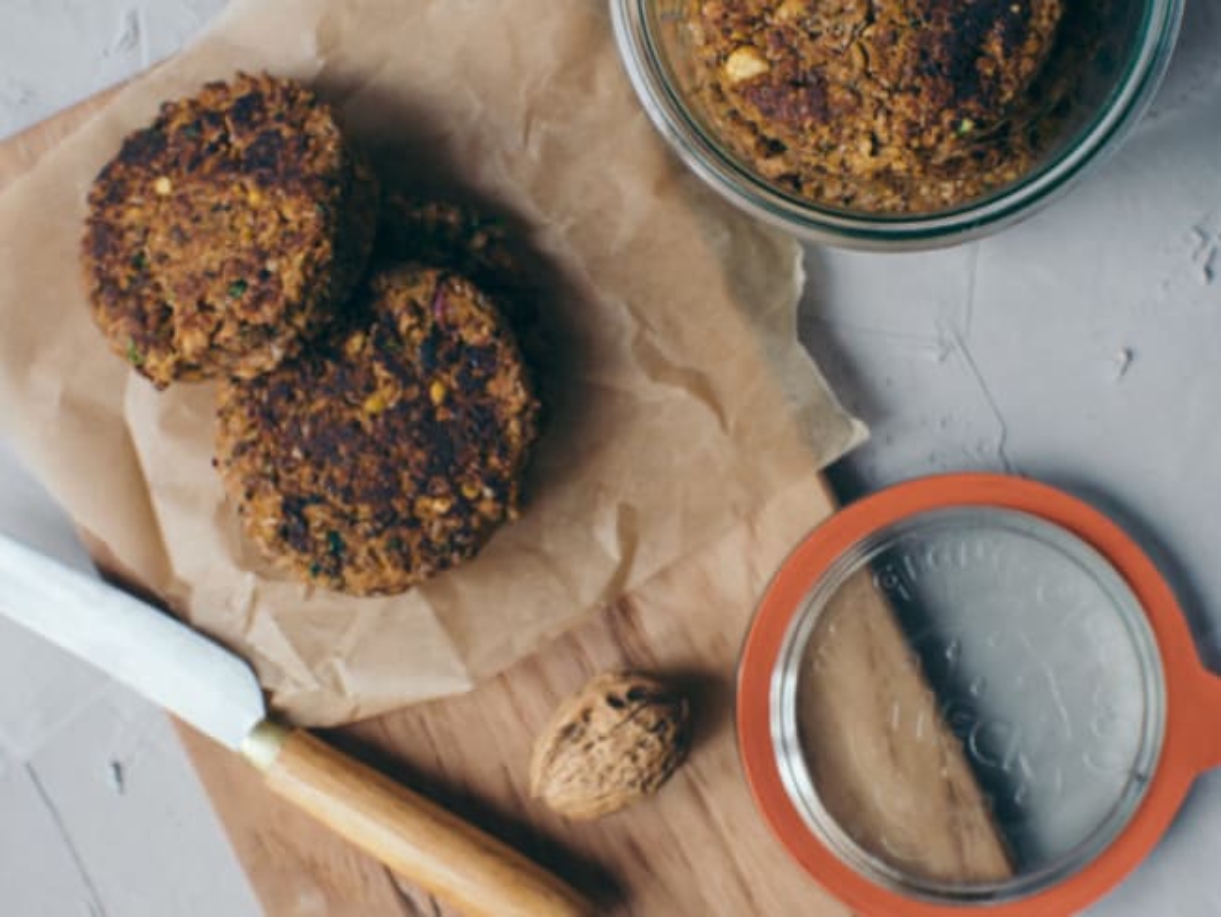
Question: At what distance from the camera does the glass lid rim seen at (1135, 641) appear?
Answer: The depth is 46.5 cm.

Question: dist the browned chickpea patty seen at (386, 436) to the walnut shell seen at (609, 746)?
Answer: Approximately 8.6 cm.

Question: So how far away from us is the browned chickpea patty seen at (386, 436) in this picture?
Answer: Somewhere near 43.4 cm.

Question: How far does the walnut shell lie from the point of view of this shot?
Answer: Close to 44.9 cm.

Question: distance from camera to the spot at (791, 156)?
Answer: 40.4 cm, roughly.

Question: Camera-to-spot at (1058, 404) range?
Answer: Roughly 46.6 cm from the viewpoint.

